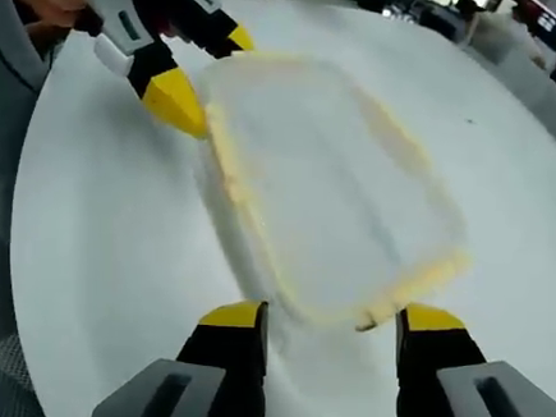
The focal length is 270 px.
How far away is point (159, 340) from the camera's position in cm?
12.8

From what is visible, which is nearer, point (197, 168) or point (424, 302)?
point (424, 302)

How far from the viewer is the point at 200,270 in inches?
6.12

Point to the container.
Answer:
(330, 182)

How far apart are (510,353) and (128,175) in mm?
338

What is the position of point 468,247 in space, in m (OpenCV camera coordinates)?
(0.165, 0.039, 0.195)

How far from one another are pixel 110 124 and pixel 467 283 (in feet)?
1.098

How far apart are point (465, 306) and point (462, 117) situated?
12.71 inches

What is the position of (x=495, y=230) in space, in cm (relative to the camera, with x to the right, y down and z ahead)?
(22.1, 2.9, 21.4)

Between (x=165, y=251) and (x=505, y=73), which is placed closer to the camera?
(x=165, y=251)

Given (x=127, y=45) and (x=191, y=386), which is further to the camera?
(x=127, y=45)

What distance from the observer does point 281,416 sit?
0.378ft

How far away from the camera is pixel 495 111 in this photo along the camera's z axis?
41.4 centimetres

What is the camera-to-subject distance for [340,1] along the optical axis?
3260 millimetres

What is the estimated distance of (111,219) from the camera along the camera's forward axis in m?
0.160

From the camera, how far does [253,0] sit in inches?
18.37

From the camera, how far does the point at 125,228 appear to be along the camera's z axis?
15.9 cm

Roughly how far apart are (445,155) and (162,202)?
0.291m
